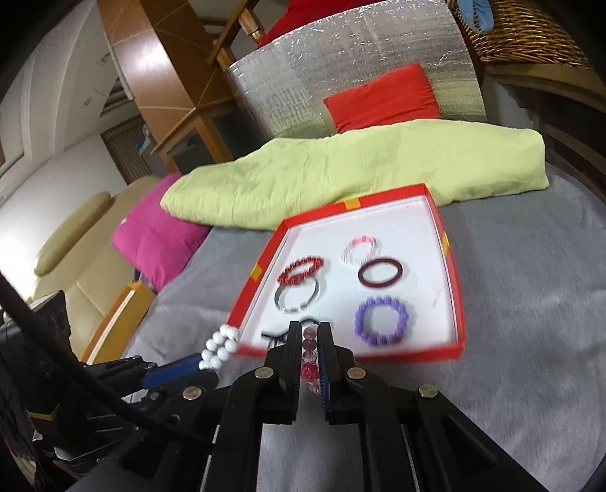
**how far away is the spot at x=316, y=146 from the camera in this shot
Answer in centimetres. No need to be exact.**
60

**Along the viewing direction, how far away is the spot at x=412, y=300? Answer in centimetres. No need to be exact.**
22

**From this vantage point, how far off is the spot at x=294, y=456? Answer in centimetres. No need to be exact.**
15

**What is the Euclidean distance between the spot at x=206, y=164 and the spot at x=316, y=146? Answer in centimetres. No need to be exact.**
62

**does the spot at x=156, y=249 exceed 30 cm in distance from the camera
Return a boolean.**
true

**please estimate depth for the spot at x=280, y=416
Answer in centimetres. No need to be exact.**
7

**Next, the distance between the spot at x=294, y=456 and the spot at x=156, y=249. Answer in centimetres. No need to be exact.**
60

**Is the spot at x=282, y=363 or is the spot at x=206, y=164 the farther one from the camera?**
spot at x=206, y=164

